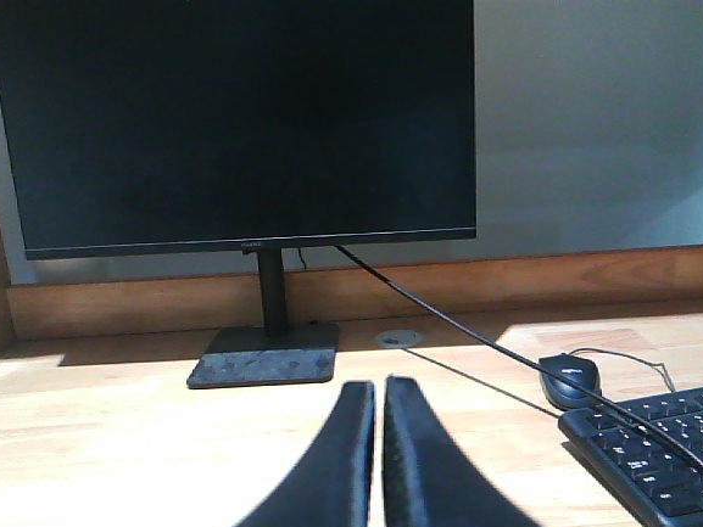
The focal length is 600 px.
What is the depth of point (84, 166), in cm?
68.1
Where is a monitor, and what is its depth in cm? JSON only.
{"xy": [230, 123], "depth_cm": 67.6}
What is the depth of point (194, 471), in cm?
54.6
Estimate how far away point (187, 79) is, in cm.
66.4
